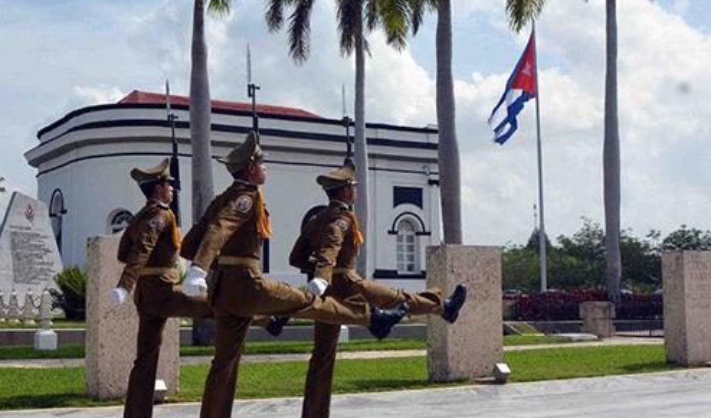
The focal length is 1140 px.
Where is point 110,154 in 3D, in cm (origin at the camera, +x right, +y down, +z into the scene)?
(-922, -203, 4278)

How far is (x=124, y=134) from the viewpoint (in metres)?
42.4

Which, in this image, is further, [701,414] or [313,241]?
[701,414]

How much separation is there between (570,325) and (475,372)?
19.1m

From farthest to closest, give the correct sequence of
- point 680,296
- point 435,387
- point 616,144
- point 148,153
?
point 148,153 → point 616,144 → point 680,296 → point 435,387

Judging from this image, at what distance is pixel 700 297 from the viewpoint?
17464mm

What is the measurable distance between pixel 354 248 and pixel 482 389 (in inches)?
212

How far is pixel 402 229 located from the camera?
1954 inches

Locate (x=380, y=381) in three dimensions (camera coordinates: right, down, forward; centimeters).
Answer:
(31, 215, 1434)

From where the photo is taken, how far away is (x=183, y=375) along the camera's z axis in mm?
15041

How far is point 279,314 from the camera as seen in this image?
7658 millimetres

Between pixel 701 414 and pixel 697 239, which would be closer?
pixel 701 414

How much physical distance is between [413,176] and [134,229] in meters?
41.3

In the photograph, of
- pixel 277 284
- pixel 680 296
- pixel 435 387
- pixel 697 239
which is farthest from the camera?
pixel 697 239

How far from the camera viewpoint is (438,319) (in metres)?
14.5

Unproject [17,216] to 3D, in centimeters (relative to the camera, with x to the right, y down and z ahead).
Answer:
(-964, 23, 3251)

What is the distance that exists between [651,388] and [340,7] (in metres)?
20.9

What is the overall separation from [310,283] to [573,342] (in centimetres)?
1909

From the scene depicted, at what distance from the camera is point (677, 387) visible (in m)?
14.4

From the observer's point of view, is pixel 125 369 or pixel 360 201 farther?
pixel 360 201

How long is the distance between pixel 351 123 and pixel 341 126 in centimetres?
45

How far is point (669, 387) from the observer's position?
14408 mm

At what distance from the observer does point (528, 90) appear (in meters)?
32.8
